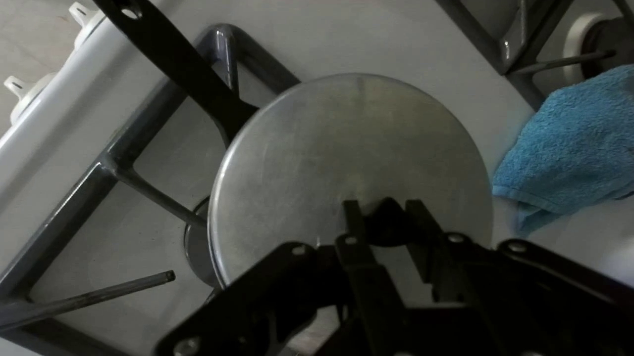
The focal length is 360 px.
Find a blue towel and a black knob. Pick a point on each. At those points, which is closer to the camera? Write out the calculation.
Blue towel: pixel (575, 144), depth ≈ 33.7 cm
Black knob: pixel (388, 222), depth ≈ 16.5 cm
Comparison: 16.5 < 33.7
Closer: black knob
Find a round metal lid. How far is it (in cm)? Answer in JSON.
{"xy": [346, 148], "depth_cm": 17.9}
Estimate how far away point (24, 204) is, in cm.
24.0
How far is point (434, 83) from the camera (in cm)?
33.2
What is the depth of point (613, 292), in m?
0.097
